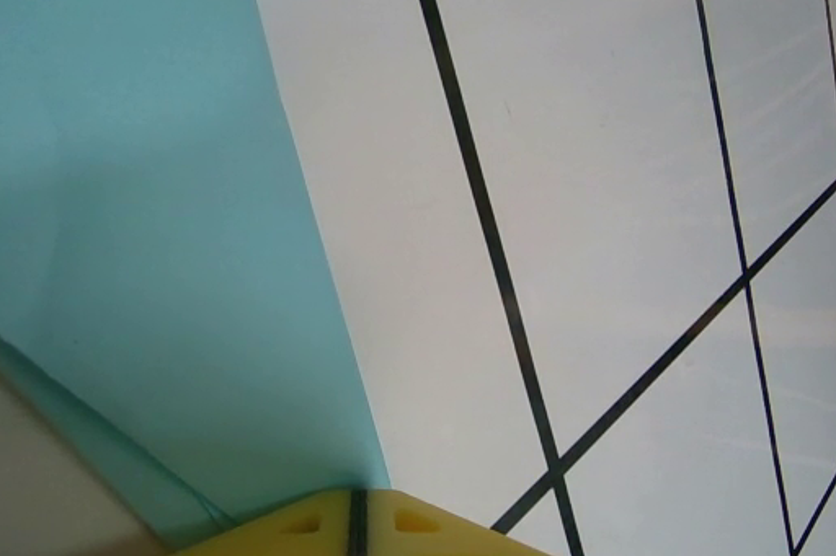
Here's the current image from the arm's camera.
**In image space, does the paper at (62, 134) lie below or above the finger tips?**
above

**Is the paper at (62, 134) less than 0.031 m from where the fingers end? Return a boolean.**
false

